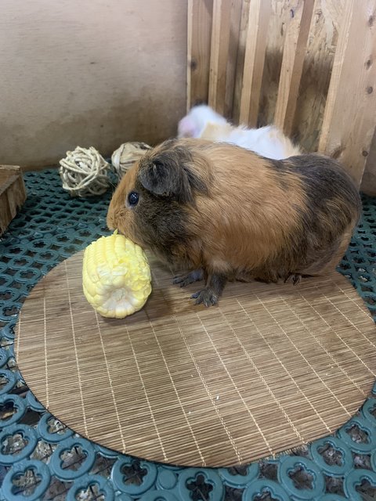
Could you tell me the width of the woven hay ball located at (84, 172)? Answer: Approx. 60 mm
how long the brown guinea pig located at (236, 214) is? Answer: Approx. 219 mm
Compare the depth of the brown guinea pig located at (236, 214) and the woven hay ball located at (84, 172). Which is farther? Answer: The woven hay ball
